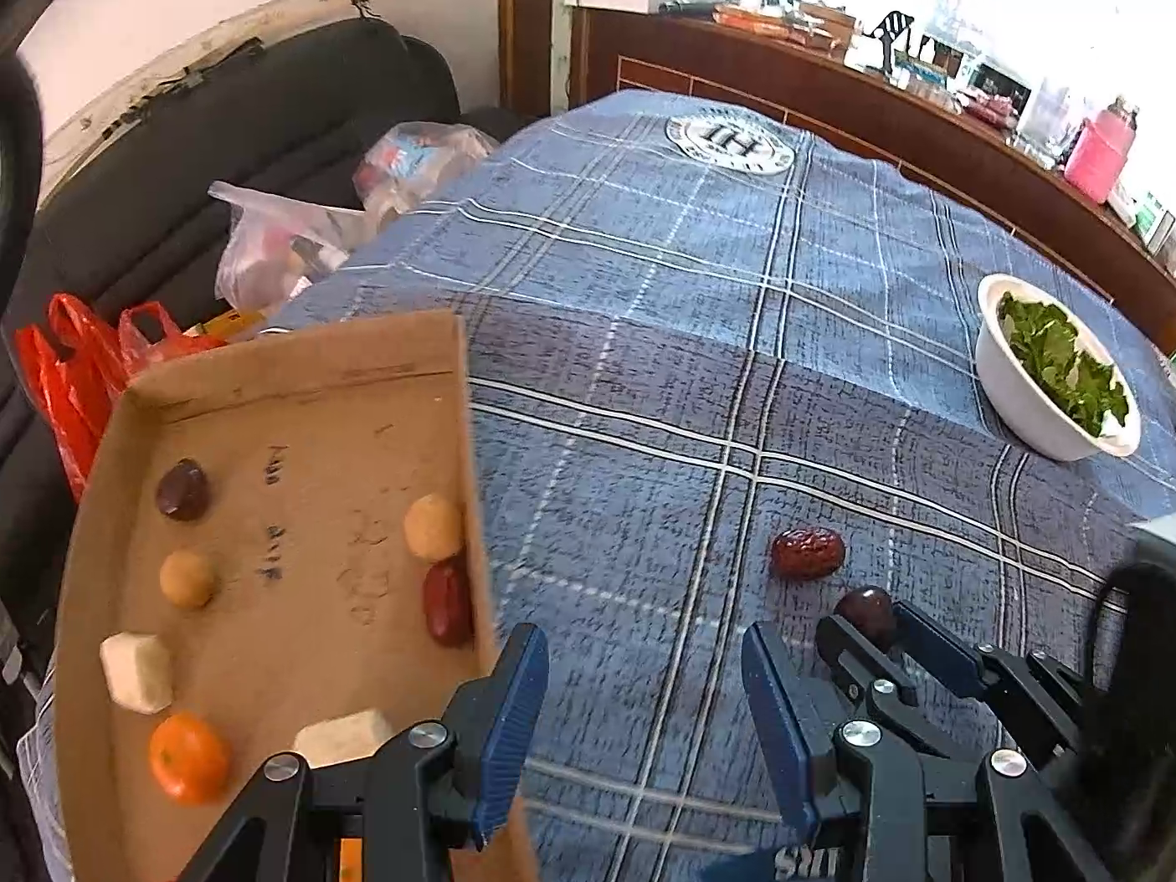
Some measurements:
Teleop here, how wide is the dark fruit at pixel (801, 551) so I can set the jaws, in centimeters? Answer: 2.1 cm.
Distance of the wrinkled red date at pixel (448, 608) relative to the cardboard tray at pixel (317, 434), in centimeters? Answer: 11.7 cm.
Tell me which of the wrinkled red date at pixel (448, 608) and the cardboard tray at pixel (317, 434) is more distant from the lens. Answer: The cardboard tray.
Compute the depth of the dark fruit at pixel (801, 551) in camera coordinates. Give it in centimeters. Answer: 19.8 cm.
